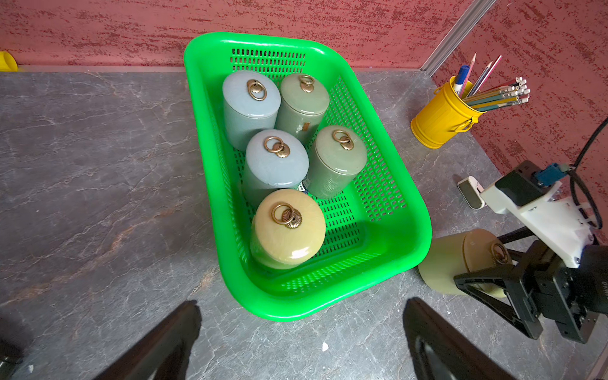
Query: In image coordinates where x increases rightward, what sign, positive or negative, does the horizontal displacement from the tea canister located at (460, 260) to the tan canister located at (287, 230) have?
Result: negative
Query: To put a marker next to the tan canister located at (287, 230) on the side farthest from the tea canister located at (460, 260), should it go on the left or right of the tan canister located at (287, 230) in the photo?
Result: left
